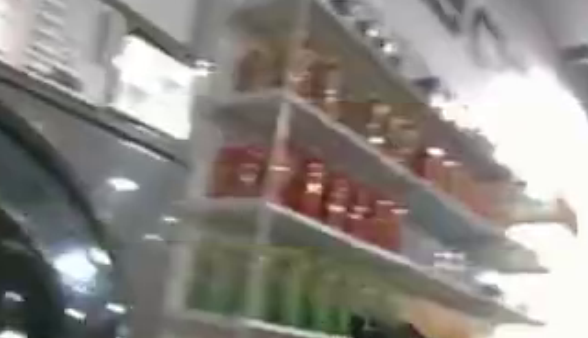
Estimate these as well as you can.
> How far off is point 6,171 from whoever took this picture?
52 centimeters.
> What's the length of the vector from point 339,100 to point 0,283?
166 centimeters.
> If I'm looking through this camera, how far away is point 339,100?
211 centimeters.
> What depth does the camera see point 482,79 at?
403 centimeters.
> So is point 0,283 further from the camera than 30 centimeters, would you say? Write 1 for yes and 0 for no.
1
> Is point 96,111 more distant from the camera than 100 centimeters? Write 1 for yes and 0 for no.
0
